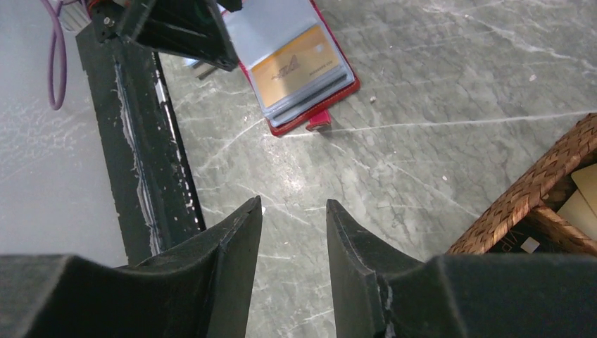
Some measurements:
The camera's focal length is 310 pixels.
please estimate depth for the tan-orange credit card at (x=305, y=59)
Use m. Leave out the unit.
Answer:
0.305
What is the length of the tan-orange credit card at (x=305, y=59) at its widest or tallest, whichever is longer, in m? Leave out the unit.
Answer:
0.088
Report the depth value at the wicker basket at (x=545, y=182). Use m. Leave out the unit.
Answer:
0.177
